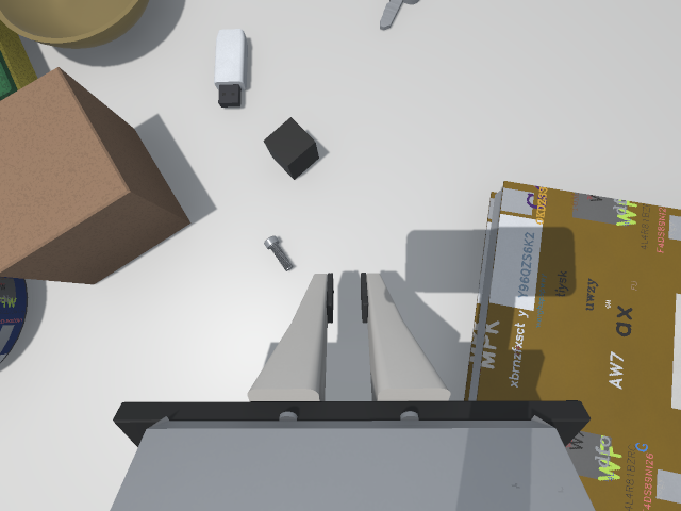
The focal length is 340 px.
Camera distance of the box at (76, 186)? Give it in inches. Somewhere near 5.6 inches.
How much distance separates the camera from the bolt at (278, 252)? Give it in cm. Maybe 18.3 centimetres.
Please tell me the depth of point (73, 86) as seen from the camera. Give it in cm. Its depth is about 15.4 centimetres.
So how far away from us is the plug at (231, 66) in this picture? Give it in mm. Approximately 197 millimetres.
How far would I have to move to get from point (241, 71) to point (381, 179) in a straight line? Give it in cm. Around 10.4 centimetres, point to point.
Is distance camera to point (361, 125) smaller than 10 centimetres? No
